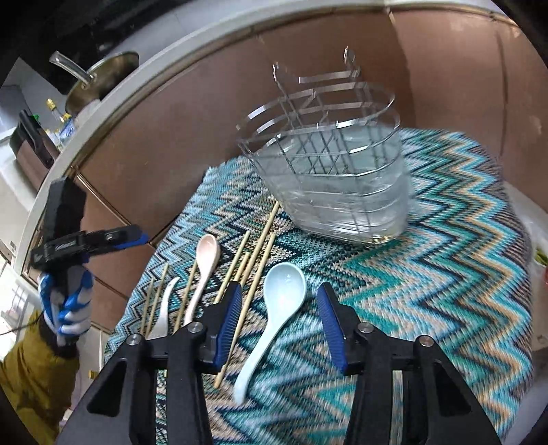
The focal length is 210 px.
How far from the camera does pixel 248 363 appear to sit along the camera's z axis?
17.5 cm

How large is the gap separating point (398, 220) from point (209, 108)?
0.481 meters

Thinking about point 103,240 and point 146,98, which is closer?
point 103,240

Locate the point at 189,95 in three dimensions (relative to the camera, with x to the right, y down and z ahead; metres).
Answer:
(-0.212, -0.327, 0.392)

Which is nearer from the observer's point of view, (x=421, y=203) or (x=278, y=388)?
(x=278, y=388)

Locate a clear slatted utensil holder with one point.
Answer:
(329, 178)

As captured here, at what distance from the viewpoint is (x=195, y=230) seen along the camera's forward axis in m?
0.375

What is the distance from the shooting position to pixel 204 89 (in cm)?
39.9

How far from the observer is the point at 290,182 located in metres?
0.197

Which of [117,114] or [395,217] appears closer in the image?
[395,217]

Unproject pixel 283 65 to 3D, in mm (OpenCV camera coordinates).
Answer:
(13, -451, 438)

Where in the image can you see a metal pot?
(99, 82)

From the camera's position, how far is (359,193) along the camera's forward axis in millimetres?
166

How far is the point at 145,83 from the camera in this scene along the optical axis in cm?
31.7

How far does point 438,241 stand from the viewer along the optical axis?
0.168m

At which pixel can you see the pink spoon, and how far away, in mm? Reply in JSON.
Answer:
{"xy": [207, 253], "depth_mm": 301}

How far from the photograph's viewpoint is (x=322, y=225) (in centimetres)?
22.3

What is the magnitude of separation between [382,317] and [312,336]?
6.4 centimetres

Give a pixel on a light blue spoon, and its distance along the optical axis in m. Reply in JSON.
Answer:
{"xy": [284, 284], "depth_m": 0.215}

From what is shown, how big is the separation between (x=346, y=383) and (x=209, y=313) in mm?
131

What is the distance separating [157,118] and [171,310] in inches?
16.75
